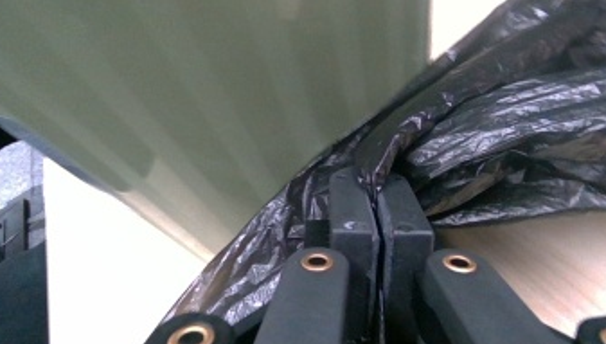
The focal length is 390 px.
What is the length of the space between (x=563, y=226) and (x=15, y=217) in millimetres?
1467

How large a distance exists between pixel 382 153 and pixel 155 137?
81mm

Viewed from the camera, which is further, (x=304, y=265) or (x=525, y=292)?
(x=525, y=292)

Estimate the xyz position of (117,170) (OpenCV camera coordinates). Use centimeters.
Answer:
(-6.7, -0.1, 14.5)

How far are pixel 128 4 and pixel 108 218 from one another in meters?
0.178

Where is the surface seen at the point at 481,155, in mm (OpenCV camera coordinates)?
(46, -4, 98)

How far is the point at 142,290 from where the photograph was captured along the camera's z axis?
0.687ft

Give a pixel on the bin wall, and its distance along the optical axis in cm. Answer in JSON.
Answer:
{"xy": [195, 69], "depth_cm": 12.5}

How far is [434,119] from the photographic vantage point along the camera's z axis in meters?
0.104

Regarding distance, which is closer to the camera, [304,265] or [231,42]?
[304,265]

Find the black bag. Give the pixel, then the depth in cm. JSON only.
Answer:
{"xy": [520, 123], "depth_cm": 9.9}

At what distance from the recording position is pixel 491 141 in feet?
0.320

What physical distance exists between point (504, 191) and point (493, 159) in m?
0.019

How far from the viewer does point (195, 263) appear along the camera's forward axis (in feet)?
0.694

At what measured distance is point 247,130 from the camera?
5.99 inches

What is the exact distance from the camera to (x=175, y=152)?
14.5 cm

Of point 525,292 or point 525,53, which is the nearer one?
point 525,53

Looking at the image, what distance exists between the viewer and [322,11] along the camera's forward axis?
0.130 m

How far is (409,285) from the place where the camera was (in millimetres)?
77
